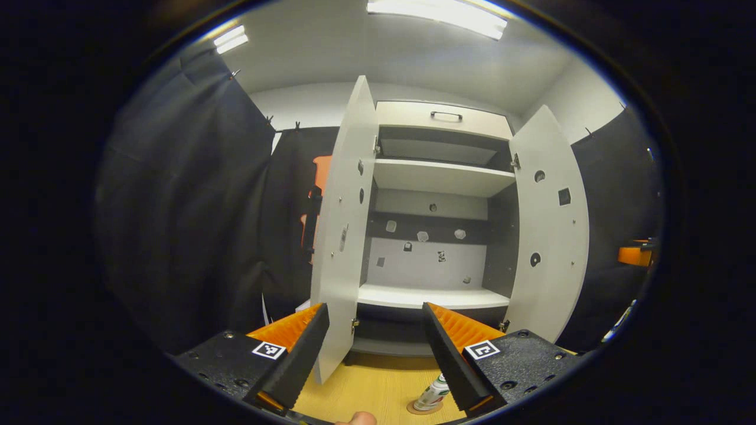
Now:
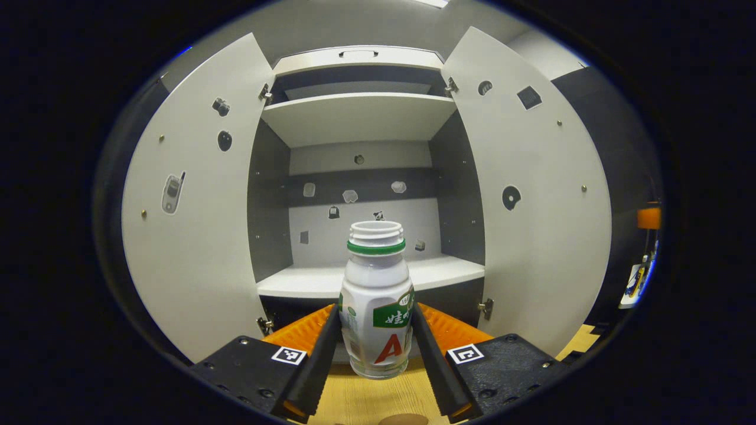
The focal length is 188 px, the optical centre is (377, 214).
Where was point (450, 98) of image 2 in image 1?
[512, 173]
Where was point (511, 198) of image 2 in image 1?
[535, 260]
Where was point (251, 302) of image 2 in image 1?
[353, 306]
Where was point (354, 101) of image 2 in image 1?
[444, 170]
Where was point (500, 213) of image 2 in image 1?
[527, 267]
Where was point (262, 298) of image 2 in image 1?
[357, 304]
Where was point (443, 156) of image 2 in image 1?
[498, 212]
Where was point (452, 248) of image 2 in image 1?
[490, 284]
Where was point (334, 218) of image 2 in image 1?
[407, 251]
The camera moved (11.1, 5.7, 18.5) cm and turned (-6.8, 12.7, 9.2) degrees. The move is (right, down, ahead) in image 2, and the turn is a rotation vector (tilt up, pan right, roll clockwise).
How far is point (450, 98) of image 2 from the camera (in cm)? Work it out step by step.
Same point in image 1: (512, 173)
Lens distortion: too large to triangulate
Estimated depth ≈ 37.0 cm
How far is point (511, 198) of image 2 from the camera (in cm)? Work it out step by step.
Same point in image 1: (535, 260)
Lens distortion: too large to triangulate
Estimated depth ≈ 25.1 cm
